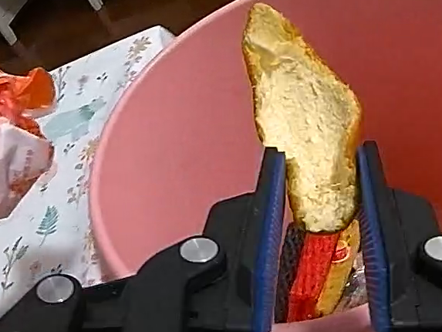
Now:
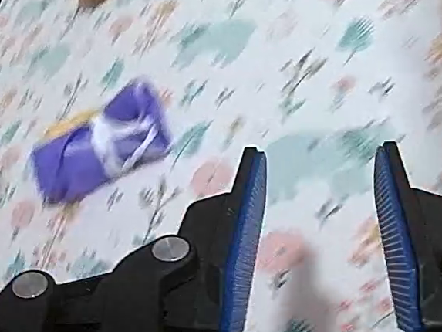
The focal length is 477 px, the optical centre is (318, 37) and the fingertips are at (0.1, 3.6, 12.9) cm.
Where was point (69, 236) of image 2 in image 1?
out of view
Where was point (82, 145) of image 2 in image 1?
out of view
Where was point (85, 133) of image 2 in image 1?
out of view
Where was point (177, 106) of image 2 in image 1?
out of view
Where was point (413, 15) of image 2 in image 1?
[85, 199]
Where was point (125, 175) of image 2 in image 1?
out of view
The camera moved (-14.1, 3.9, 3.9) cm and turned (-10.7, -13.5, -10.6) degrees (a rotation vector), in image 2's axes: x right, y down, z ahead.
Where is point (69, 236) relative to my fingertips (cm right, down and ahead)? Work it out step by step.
In image 1: out of view, so can't triangulate
Estimated depth ≈ 22.1 cm
Right of the camera ≈ -13.8 cm
Down from the camera ≈ 11.0 cm
From the fingertips = (right, down, depth) − fingertips = (-13.8, 11.0, 22.1) − (0.1, 3.6, 12.9) = (-13.9, 7.4, 9.2) cm
Between the fingers? no
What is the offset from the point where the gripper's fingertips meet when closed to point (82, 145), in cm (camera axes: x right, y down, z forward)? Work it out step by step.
In image 1: out of view, so can't triangulate
Estimated depth ≈ 22.5 cm
Right of the camera ≈ -12.4 cm
Down from the camera ≈ 5.7 cm
From the fingertips = (right, down, depth) − fingertips = (-12.4, 5.7, 22.5) − (0.1, 3.6, 12.9) = (-12.5, 2.1, 9.6) cm
Between the fingers? no
